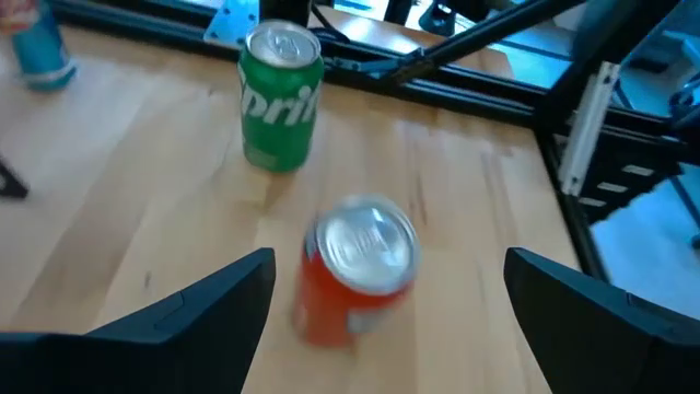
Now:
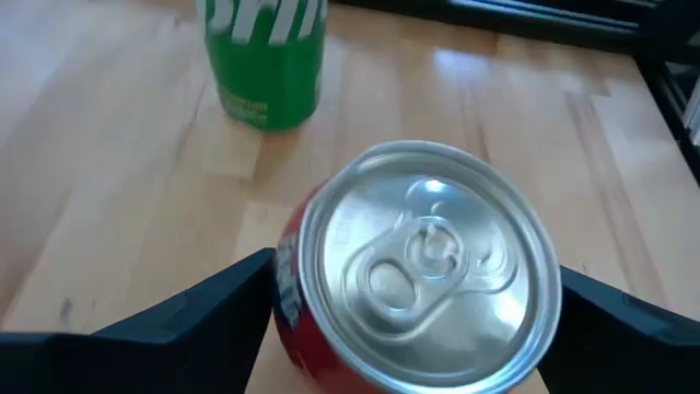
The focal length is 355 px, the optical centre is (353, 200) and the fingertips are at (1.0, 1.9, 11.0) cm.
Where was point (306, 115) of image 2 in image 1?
[300, 162]
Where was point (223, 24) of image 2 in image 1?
[258, 114]
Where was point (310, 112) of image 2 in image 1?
[303, 160]
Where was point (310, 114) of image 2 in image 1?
[303, 161]
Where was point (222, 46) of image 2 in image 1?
[254, 124]
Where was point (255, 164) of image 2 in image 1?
[266, 194]
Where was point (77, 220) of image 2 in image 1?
[150, 225]
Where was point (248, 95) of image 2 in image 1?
[266, 151]
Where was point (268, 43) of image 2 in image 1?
[283, 125]
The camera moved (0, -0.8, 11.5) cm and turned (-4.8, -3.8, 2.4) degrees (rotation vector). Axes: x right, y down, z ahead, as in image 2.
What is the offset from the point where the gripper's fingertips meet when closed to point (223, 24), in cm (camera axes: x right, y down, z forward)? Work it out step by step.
Match in image 1: (258, 114)
Lens distortion: small
Corrected for the turn = (258, 114) rotated by (4.8, 3.8, -2.4) degrees = (277, 87)
Shift in y = 87 - 24 = 63 px
Pixels from centre = 87 - 200 = -113 px
Depth = (focal length * move down - pixels from centre * move ahead) / shift = (355 * (-0.8) - (-113) * 11.5) / 63 = (-284 - (-1299.5)) / 63 = 1015.5 / 63 = 16.1 cm
Right of the camera = (x - centre x) * depth / focal length = (223 - 353) * 16.1 / 355 = -5.9 cm
Down from the camera = (y - centre y) * depth / focal length = (24 - 200) * 16.1 / 355 = -8.0 cm
Offset = (right, down, depth) - fingertips = (-5.9, -8.0, 16.1) - (1.0, 1.9, 11.0) = (-6.9, -9.9, 5.1) cm
Is that point where the fingertips would close? no
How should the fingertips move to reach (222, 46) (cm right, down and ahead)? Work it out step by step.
Match in image 1: (254, 124)
Lens distortion: small
Corrected for the turn = (254, 124) rotated by (4.8, 3.8, -2.4) degrees = (273, 98)
Shift in y = 98 - 46 = 52 px
Pixels from centre = 98 - 200 = -102 px
Depth = (focal length * move down - pixels from centre * move ahead) / shift = (355 * (-0.8) - (-102) * 11.5) / 52 = (-284 - (-1173)) / 52 = 889 / 52 = 17.1 cm
Right of the camera = (x - centre x) * depth / focal length = (222 - 353) * 17.1 / 355 = -6.3 cm
Down from the camera = (y - centre y) * depth / focal length = (46 - 200) * 17.1 / 355 = -7.4 cm
Offset = (right, down, depth) - fingertips = (-6.3, -7.4, 17.1) - (1.0, 1.9, 11.0) = (-7.3, -9.3, 6.1) cm
Is that point where the fingertips would close? no
